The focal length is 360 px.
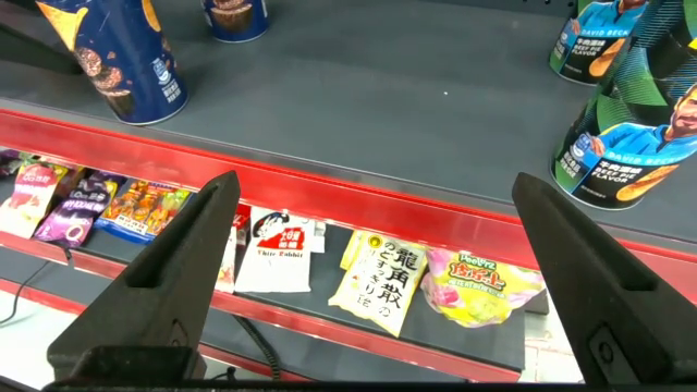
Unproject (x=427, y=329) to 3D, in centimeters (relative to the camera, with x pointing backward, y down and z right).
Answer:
(-61.6, 22.9, 13.9)

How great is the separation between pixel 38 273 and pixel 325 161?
129.7cm

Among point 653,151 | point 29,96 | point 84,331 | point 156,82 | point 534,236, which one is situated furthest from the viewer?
point 29,96

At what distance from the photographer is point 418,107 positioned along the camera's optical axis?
0.322 metres

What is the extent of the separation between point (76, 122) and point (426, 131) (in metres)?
0.311

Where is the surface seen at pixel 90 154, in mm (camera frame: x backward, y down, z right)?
(-327, -39, -233)

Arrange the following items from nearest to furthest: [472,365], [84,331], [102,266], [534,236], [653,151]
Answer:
[84,331]
[534,236]
[653,151]
[472,365]
[102,266]

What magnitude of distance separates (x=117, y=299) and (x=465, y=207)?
0.230 metres

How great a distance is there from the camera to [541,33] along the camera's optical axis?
1.314 ft

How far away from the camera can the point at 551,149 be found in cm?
28.9

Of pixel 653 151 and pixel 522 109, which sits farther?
pixel 522 109

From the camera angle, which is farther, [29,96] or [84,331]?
[29,96]

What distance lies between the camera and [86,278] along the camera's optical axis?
1.109m

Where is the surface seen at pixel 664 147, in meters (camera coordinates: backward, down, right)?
(-0.203, -0.028, 0.181)

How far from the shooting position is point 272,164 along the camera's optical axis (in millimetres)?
288

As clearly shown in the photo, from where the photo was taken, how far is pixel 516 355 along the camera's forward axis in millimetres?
590

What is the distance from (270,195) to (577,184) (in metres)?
0.229

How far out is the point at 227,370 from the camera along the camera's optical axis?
980 millimetres

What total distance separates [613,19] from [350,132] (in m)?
0.235

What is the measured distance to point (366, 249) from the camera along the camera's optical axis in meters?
0.668

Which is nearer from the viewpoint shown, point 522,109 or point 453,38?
point 522,109

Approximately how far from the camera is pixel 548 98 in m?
0.328

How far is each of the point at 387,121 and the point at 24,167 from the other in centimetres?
89.6
